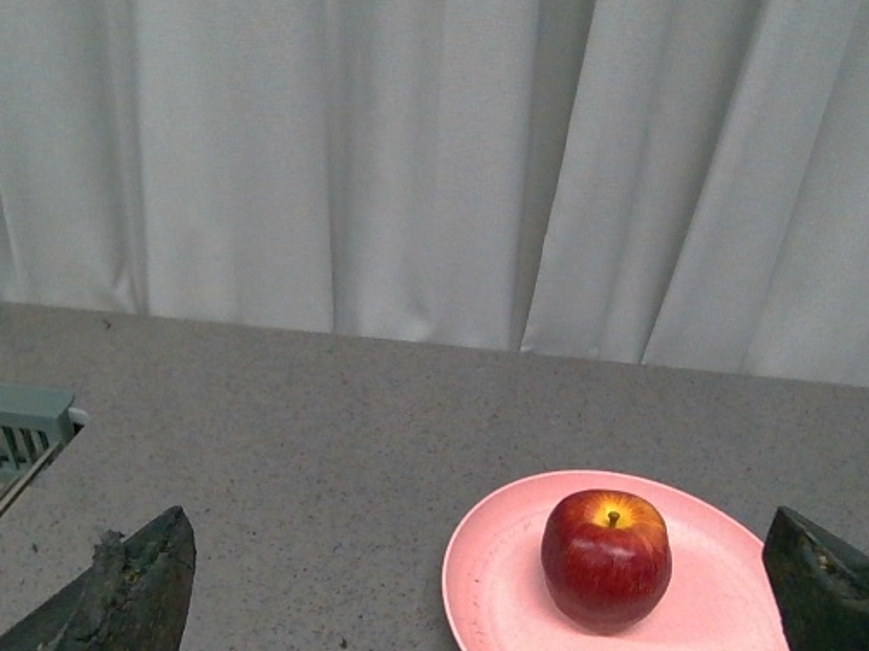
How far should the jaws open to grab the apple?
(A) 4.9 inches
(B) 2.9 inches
(B)
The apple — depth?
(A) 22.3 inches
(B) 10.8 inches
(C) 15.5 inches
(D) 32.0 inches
(C)
